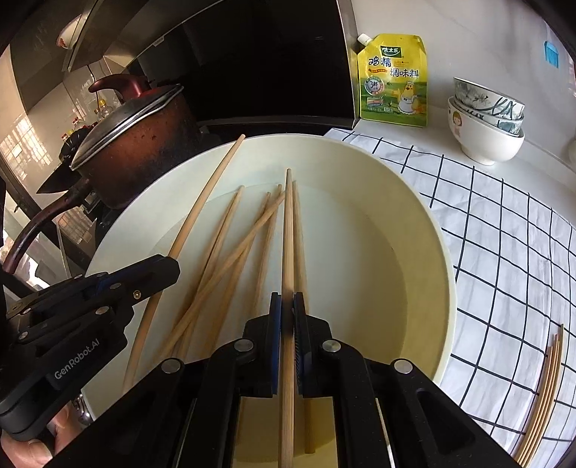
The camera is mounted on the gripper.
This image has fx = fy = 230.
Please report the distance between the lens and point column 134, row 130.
18.7 cm
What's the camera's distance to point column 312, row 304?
15.9 cm
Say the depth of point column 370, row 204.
18.4 cm
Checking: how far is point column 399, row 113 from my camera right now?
32.8 cm
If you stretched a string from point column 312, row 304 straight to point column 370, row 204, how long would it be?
9.5 cm
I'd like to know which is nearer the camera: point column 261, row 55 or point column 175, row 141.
point column 175, row 141
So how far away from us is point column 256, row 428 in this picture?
10.8 cm
